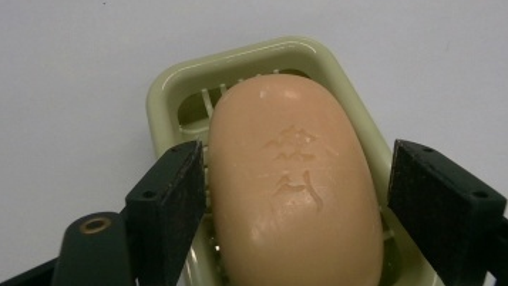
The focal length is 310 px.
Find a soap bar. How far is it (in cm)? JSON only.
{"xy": [296, 214], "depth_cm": 7.3}
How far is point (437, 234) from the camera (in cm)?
7.5
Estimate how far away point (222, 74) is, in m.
0.137
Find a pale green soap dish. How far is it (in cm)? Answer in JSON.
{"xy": [188, 88], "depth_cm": 13.6}
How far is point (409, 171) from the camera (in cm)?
8.6
